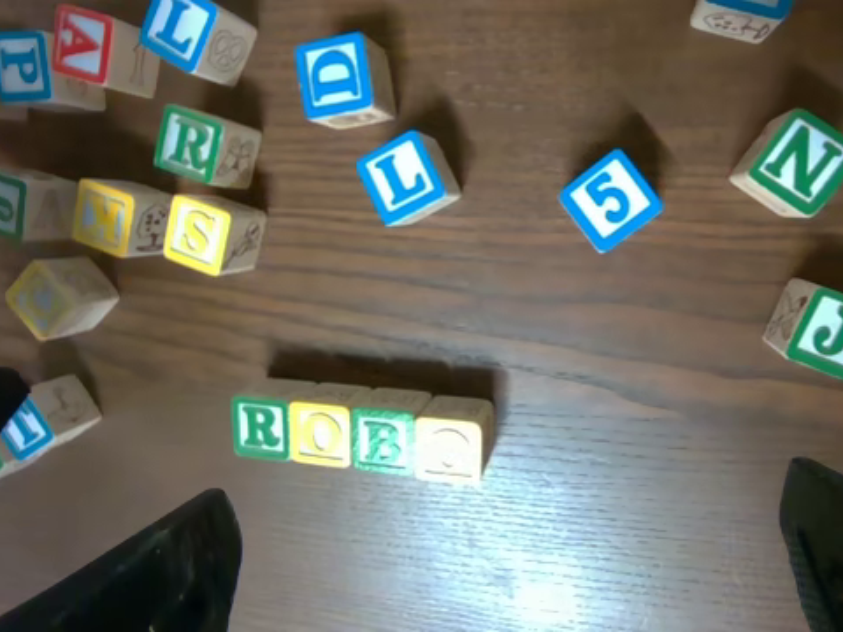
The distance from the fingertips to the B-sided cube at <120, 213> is 253mm.
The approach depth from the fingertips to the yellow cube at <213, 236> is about 174mm.
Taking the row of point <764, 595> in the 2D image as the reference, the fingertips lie above it.
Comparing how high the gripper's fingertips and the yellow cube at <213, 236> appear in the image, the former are lower.
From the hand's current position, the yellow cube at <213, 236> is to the left.
